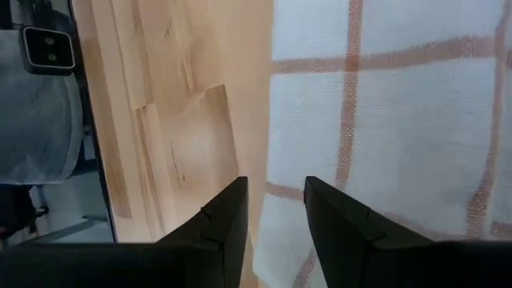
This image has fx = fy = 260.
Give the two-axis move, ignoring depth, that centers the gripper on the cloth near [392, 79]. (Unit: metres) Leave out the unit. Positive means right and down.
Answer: +0.053, -0.042
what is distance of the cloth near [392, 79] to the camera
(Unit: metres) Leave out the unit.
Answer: 0.119
